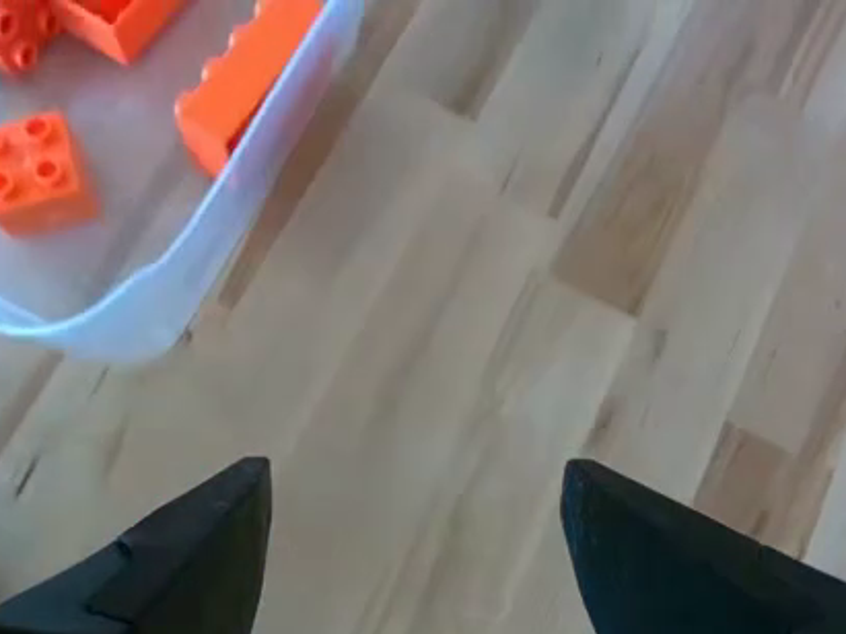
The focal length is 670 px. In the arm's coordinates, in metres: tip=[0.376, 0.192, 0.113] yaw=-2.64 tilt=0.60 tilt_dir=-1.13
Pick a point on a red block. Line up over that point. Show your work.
Red block: pixel (5, 29)
Going straight down, the gripper lands at: (386, 520)
Gap right in the image ≈ -0.136 m
Gap up in the image ≈ 0.169 m
Image right, in the arm's axes = (cos(yaw), sin(yaw)) = (cos(-2.64), sin(-2.64)) = (-0.877, -0.481)
Image up, in the arm's axes = (-sin(yaw), cos(yaw)) = (0.481, -0.877)
Move = gap right × image right + gap up × image up = -0.136 × (-0.877, -0.481) + 0.169 × (0.481, -0.877) = (0.201, -0.083) m
Target = tip + move = (0.376, 0.192) + (0.201, -0.083) = (0.577, 0.109) m
Distance to move = √(0.201² + (-0.083)²) = 0.217 m
Lined up already (within 0.02 m)? 0.217 ≥ 0.02, so no
